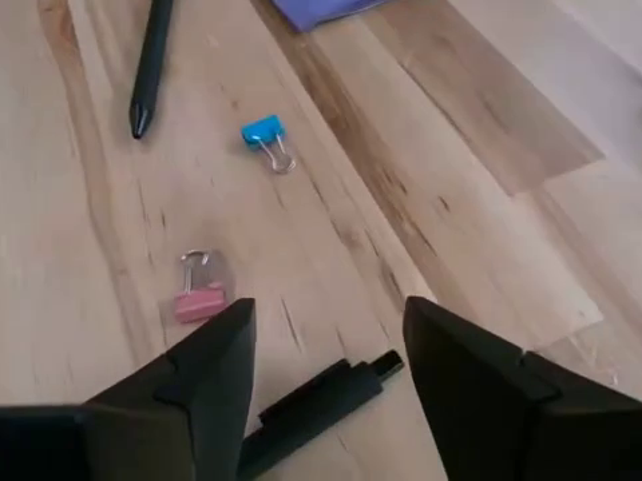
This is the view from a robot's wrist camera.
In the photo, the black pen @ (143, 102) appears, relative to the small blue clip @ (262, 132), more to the left.
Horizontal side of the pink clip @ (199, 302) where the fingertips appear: right
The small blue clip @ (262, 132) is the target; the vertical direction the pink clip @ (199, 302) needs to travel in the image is up.
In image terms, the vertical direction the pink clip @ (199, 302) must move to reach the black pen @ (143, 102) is up.
